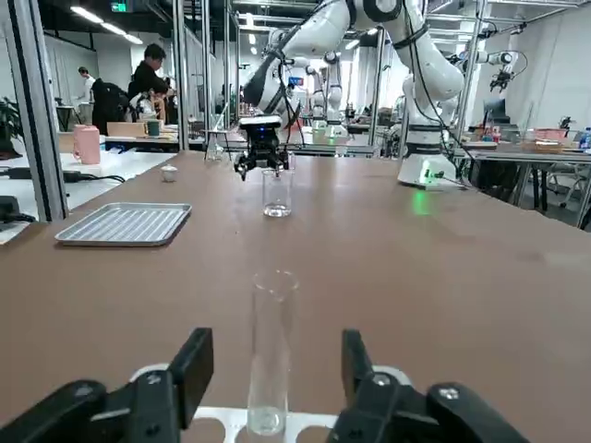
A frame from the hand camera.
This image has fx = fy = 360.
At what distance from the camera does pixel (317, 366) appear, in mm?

356 mm

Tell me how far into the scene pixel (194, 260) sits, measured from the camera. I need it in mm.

585 mm

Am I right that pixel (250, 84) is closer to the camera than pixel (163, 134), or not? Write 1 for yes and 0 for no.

1

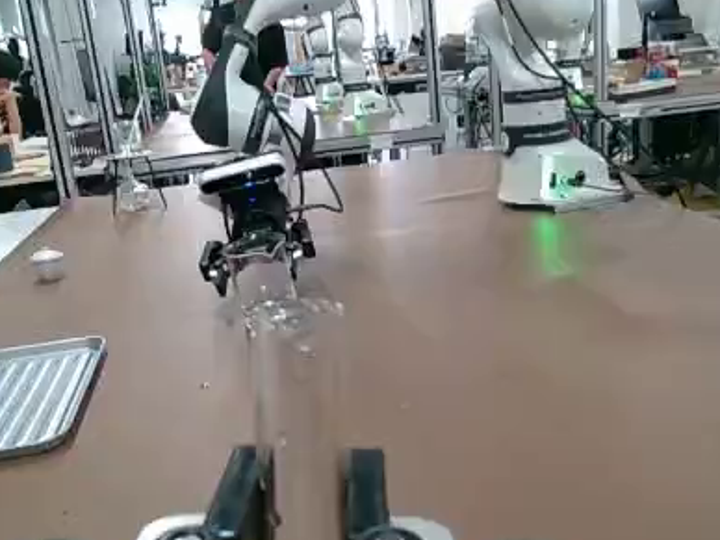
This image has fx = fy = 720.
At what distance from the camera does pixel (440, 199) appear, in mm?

1444 mm

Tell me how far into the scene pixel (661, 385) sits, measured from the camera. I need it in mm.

640 mm

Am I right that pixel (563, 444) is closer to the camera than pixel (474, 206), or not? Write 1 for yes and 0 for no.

1

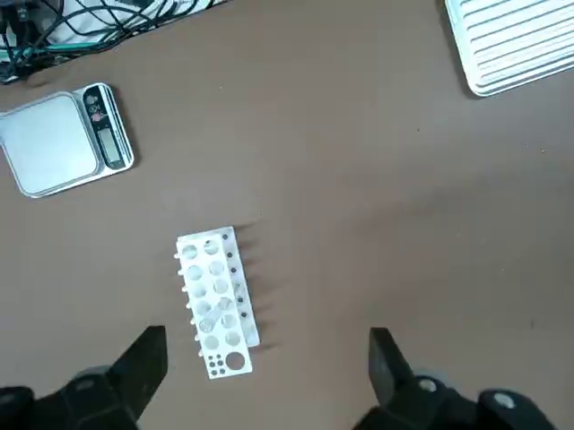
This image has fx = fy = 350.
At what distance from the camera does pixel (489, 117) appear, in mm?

571 mm

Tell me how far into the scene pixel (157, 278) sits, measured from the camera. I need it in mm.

625 mm

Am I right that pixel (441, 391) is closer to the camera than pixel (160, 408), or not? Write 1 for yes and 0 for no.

1

